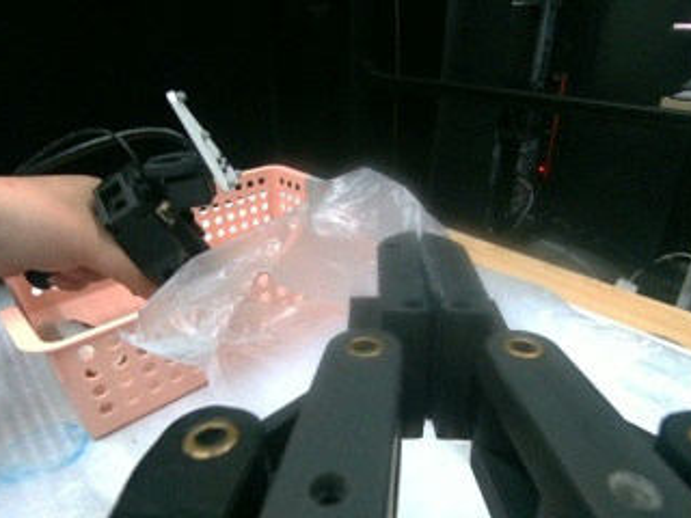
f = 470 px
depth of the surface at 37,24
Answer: 968 mm
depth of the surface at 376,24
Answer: 1471 mm
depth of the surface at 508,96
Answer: 1066 mm
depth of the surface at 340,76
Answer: 1499 mm
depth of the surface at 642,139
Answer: 1558 mm
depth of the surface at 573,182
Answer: 1856 mm
